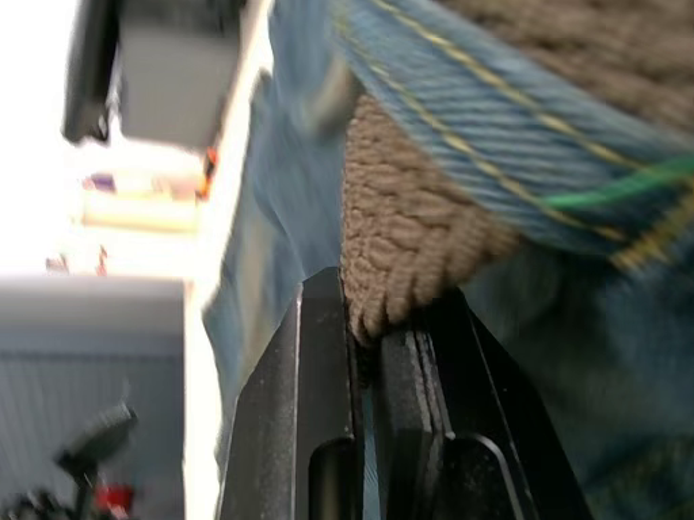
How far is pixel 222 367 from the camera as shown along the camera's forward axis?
422mm

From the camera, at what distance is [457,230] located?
0.061m

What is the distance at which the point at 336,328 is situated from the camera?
6.8 centimetres

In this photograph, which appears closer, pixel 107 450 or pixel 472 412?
pixel 472 412

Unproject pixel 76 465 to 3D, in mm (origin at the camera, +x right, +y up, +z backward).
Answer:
(-169, -128, -324)

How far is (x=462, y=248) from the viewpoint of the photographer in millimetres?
61

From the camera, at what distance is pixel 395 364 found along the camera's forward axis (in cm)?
6.4

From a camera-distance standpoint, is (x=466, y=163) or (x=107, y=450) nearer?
(x=466, y=163)

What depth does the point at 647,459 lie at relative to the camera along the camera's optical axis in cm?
7.7

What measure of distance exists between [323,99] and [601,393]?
18.4 cm

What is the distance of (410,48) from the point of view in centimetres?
6.6

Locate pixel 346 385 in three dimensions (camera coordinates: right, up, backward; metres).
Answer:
(0.000, -0.015, -0.063)

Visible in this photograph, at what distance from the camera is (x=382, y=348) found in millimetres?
65

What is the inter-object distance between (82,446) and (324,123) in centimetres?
25.3

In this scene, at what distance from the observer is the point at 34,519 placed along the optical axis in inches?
11.78

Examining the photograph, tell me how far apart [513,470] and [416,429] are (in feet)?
0.036

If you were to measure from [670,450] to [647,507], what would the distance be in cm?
1.1

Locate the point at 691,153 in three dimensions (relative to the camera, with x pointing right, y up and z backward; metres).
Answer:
(0.040, 0.012, -0.062)

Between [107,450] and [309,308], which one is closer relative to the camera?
[309,308]

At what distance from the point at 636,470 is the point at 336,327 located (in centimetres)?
5.2

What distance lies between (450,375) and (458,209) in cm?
2.0
